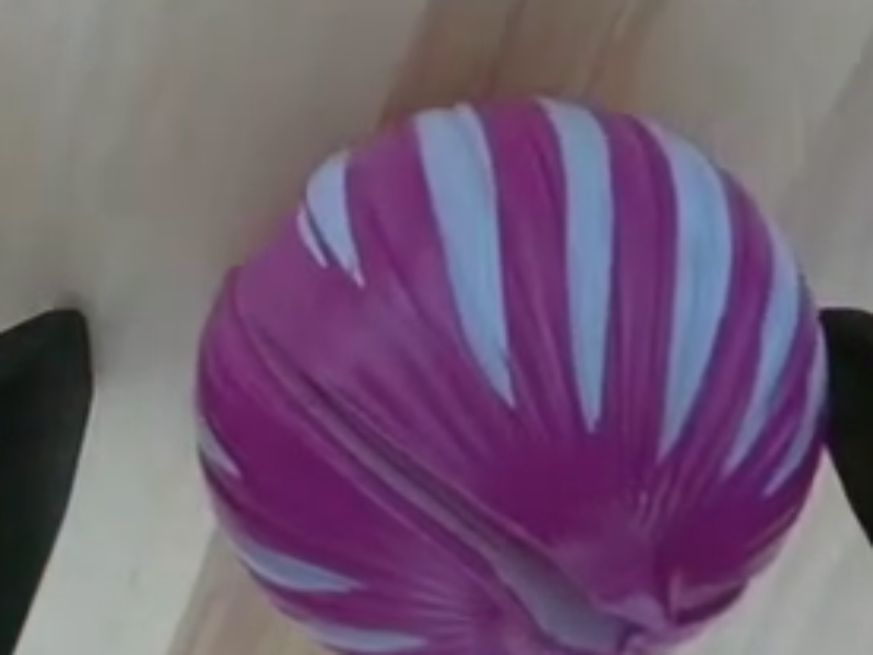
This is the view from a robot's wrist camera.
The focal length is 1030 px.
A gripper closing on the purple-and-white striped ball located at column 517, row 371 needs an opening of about 0.048 m.
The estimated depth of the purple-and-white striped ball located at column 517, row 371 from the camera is 0.079 m.
